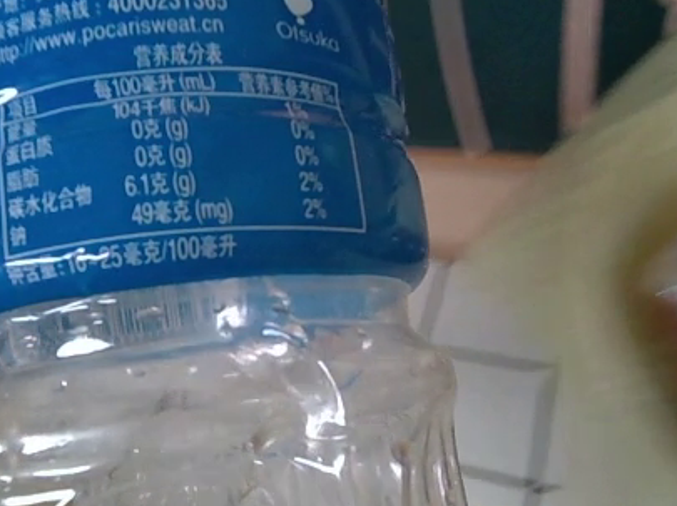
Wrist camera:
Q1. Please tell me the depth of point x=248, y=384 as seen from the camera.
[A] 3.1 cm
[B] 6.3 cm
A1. [B]

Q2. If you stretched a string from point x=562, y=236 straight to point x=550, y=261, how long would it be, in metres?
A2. 0.009 m

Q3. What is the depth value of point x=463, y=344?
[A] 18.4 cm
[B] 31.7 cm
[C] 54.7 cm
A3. [C]

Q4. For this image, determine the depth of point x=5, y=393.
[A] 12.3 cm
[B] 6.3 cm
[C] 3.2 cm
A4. [B]

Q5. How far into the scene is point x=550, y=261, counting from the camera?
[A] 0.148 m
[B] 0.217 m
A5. [B]

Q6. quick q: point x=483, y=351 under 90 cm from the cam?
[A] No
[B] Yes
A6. [B]

